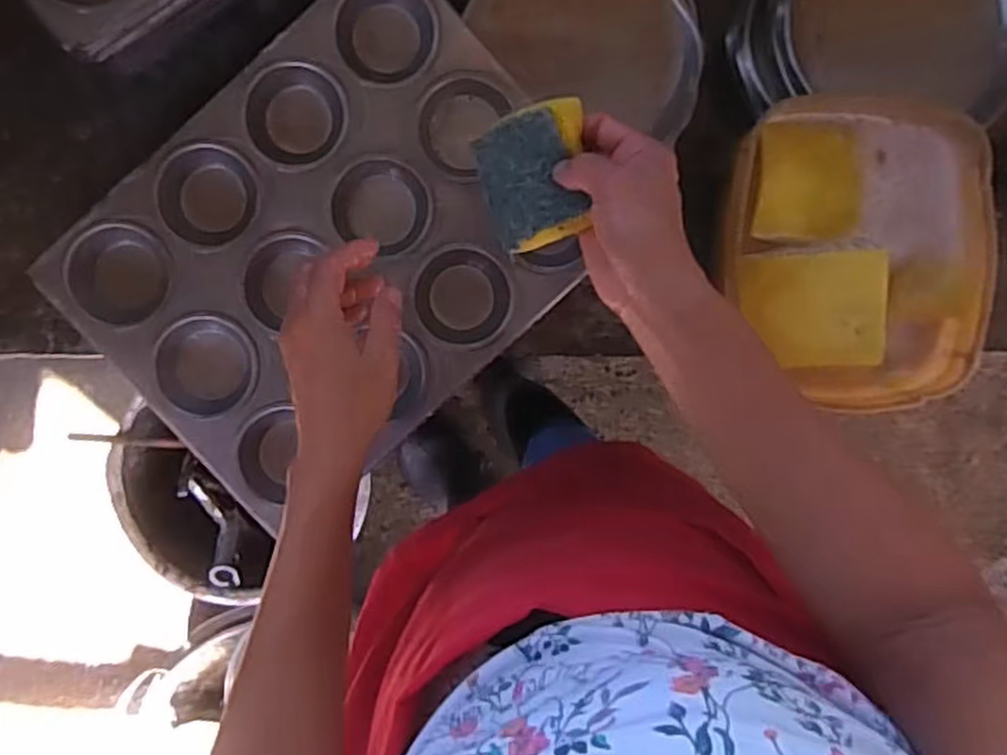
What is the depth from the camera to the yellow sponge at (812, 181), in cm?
51.7
